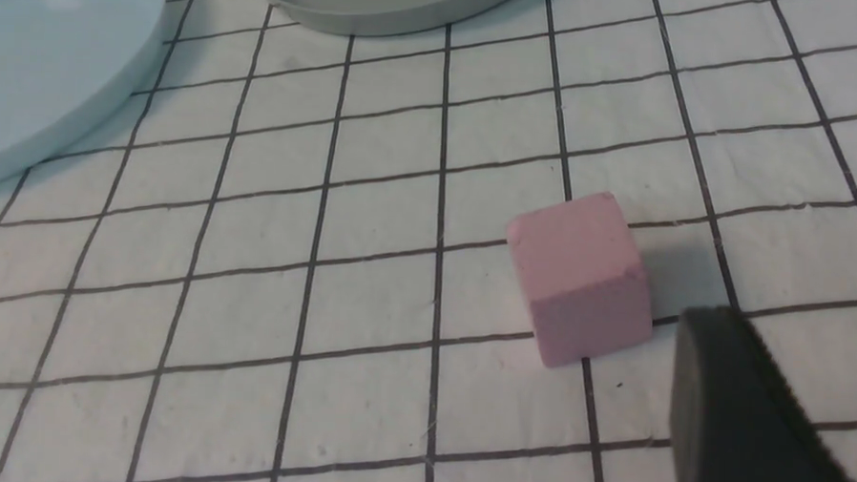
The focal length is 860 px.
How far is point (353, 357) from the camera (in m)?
0.29
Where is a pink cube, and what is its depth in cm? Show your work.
Pixel: (579, 267)
Endpoints: (561, 204), (604, 353)
Size in pixels = √((604 - 561)² + (353 - 204)²) = 155 px
Actual size ≈ 4.7 cm
Depth = focal length × actual size / size in pixels = 860 × 4.7 / 155 = 26.1 cm
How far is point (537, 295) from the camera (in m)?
0.25
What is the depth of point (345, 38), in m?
0.42
